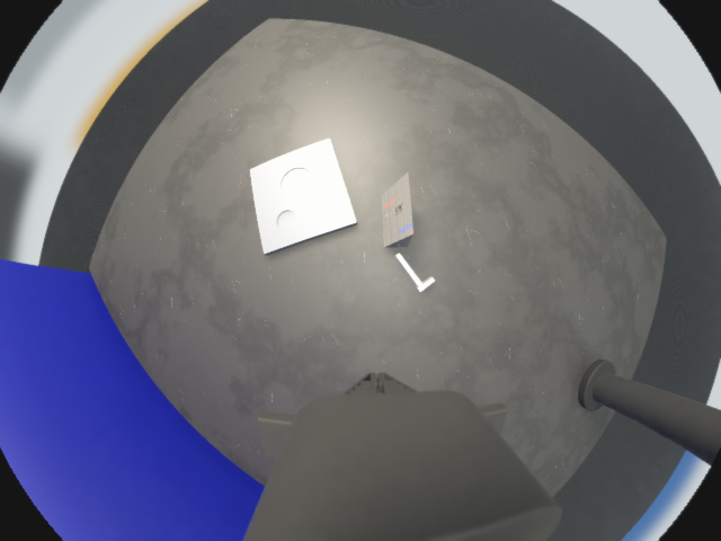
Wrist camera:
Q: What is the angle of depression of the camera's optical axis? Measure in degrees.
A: 82
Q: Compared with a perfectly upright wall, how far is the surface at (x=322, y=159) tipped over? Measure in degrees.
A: 90
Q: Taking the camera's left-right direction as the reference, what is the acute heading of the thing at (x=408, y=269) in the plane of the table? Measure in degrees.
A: 54
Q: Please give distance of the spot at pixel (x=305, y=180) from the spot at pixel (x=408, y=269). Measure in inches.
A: 7.5
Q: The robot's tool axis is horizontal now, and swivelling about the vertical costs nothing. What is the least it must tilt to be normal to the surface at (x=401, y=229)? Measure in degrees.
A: 25
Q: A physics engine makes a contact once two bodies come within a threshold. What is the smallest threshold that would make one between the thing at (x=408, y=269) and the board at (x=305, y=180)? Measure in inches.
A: 2.6
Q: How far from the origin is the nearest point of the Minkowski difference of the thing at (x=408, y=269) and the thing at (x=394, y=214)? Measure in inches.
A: 0.3
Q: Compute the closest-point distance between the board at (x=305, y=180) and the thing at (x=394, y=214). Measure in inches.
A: 1.3
